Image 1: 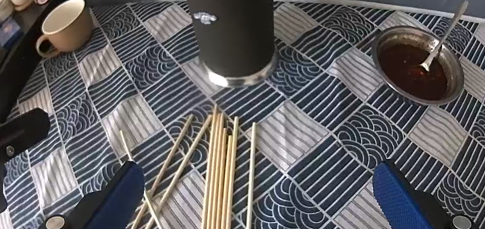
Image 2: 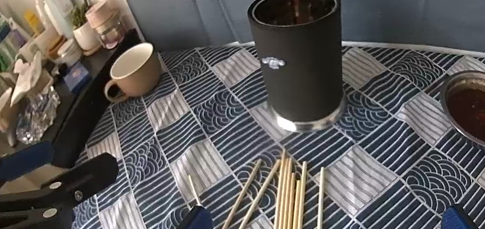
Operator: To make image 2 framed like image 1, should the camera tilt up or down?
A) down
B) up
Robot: A
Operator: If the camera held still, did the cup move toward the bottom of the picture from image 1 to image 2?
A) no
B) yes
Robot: B
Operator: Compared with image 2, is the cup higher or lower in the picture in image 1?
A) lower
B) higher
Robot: B
